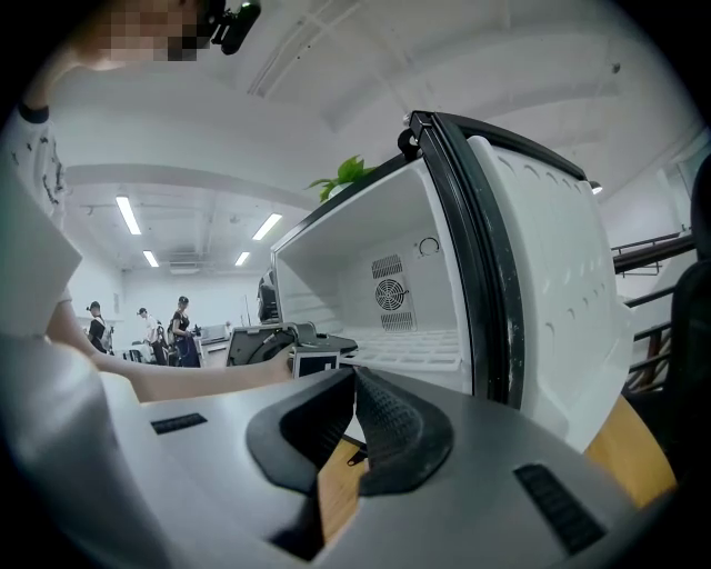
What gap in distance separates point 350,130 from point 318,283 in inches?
110.34

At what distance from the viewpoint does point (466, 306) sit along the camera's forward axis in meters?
0.140

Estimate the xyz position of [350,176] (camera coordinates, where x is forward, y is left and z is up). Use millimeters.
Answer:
(349, 11, 249)

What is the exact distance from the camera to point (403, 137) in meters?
0.149

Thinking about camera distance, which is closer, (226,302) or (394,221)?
(394,221)

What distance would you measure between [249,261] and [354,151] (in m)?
4.354

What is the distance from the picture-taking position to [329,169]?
1.907 meters

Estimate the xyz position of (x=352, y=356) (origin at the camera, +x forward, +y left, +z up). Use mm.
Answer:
(243, 4, -111)

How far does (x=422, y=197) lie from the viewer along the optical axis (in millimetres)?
225

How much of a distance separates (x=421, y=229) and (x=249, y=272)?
592.7cm

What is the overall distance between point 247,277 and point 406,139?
5.975m

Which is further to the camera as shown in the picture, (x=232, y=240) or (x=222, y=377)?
(x=232, y=240)

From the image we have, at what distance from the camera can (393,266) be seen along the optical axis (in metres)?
0.417

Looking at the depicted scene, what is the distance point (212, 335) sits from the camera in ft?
7.445

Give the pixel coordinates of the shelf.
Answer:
(418, 348)

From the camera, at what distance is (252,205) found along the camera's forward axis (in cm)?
285.7

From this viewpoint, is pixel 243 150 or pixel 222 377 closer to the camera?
pixel 222 377

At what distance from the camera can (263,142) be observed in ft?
4.049
